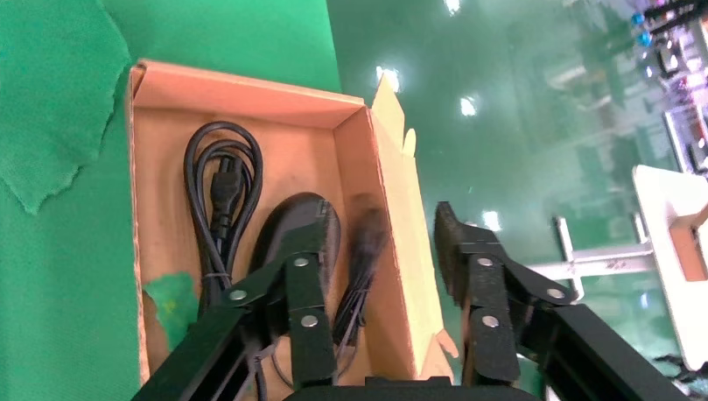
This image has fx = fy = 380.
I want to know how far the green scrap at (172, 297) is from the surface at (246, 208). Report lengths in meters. 0.078
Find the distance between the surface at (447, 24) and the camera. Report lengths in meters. 1.843
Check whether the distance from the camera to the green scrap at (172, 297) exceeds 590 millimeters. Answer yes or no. No
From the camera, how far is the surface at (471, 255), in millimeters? 117
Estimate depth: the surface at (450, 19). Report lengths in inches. 73.5
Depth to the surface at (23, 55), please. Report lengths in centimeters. 23.7
